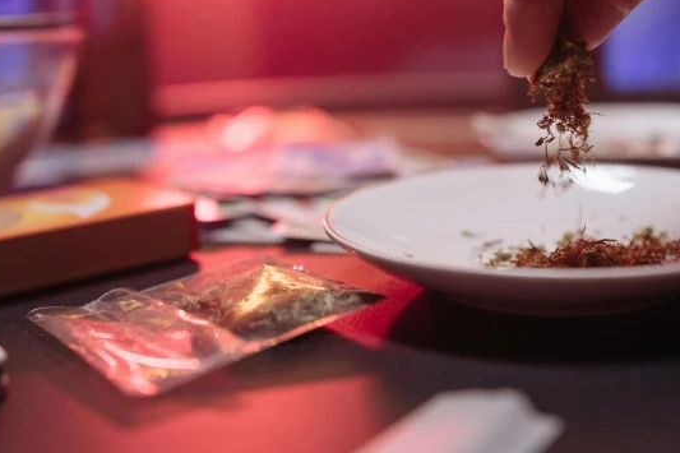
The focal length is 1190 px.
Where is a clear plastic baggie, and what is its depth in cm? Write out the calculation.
Position in the image: (198, 322)
Edges: (65, 345), (382, 296)
Size in pixels = √((382 − 65)² + (345 − 296)²) = 321 px
Actual size ≈ 8.7 cm
Depth = focal length × actual size ÷ size in pixels = 1190 × 8.7 ÷ 321 = 32.3 cm
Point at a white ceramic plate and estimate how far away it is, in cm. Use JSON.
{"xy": [540, 217], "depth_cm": 41.5}
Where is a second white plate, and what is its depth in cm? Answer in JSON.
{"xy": [653, 133], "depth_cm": 59.3}
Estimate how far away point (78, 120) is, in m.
0.637
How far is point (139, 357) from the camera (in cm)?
30.8
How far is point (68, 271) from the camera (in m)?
0.381
